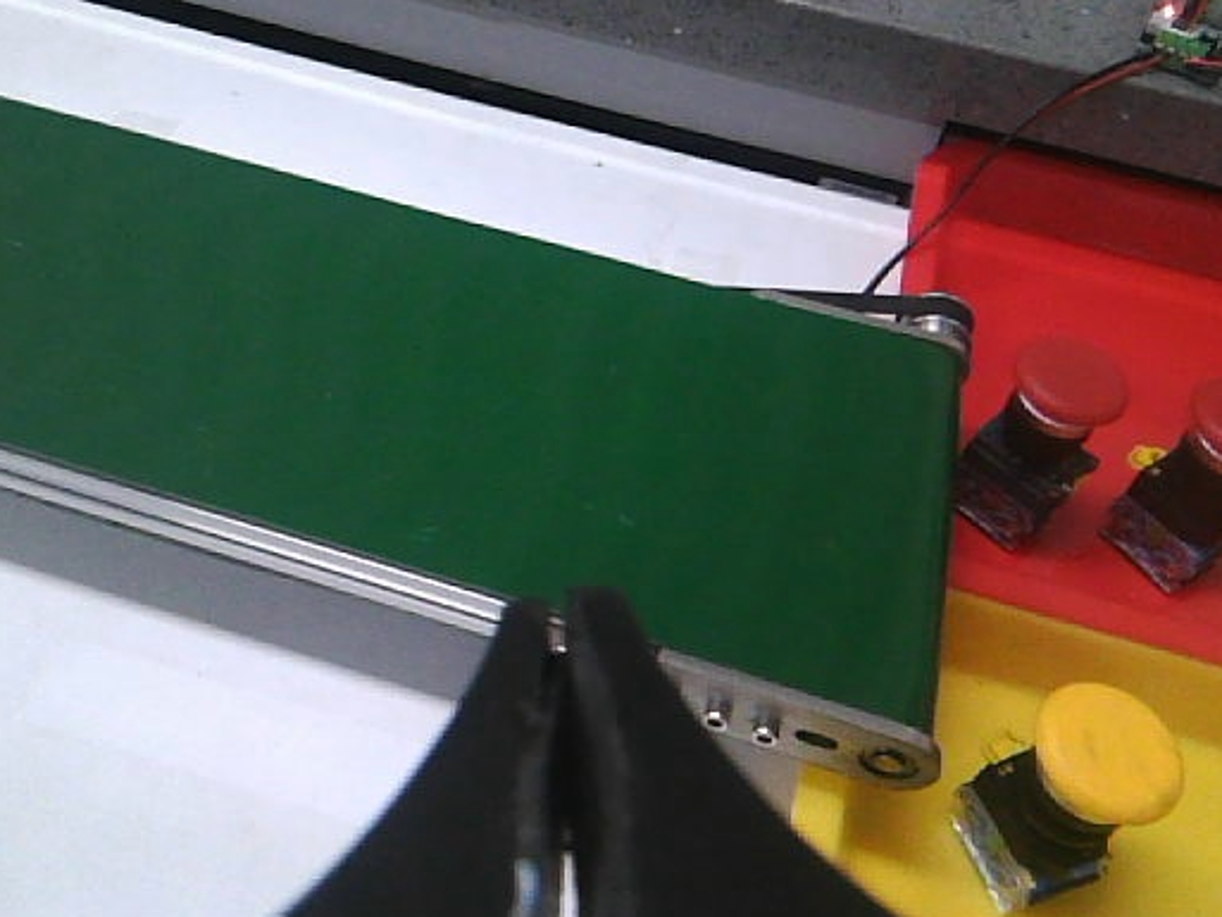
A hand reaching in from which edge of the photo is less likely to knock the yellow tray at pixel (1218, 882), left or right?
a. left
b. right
a.
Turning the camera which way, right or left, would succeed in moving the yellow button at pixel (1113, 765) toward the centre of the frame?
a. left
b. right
b.
